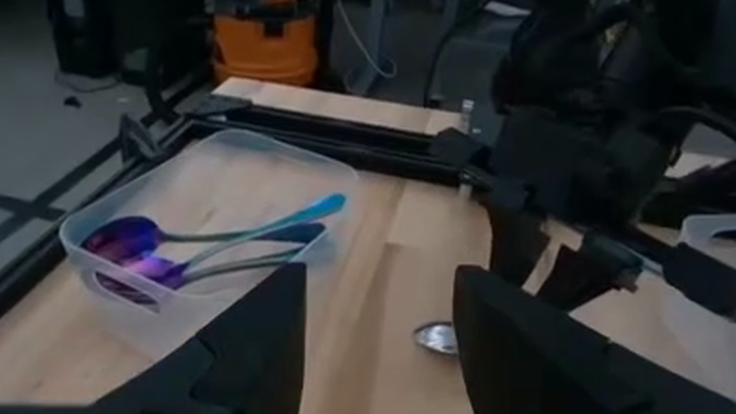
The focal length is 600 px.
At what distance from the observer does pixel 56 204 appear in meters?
1.982

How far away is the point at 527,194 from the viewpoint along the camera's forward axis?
1.051 feet

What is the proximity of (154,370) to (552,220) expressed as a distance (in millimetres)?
295

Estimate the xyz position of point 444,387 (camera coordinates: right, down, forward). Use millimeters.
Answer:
(52, 123, 413)

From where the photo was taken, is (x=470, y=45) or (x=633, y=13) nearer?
(x=633, y=13)

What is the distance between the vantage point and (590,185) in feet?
0.963

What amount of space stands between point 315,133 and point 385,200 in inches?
5.72

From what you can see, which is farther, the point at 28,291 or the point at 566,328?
the point at 28,291

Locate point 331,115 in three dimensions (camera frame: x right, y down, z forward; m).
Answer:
(-0.046, -0.115, 0.749)

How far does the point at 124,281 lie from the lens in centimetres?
37.8

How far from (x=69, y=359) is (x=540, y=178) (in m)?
0.326

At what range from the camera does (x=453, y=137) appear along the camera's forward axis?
0.371 meters

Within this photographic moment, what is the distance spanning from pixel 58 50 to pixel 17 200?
1.236 metres

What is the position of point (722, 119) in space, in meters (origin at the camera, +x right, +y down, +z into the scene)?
(0.155, -0.039, 0.269)

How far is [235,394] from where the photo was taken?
0.061 metres

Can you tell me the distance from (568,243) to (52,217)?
1967mm

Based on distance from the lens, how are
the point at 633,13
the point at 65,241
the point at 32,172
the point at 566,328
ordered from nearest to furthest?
the point at 566,328
the point at 633,13
the point at 65,241
the point at 32,172

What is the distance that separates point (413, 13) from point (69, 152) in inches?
95.51

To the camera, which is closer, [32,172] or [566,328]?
[566,328]

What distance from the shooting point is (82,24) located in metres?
2.769

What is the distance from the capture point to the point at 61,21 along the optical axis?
281.3 cm

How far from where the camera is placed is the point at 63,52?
288.1 cm

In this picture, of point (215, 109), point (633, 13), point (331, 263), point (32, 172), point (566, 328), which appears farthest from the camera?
point (32, 172)
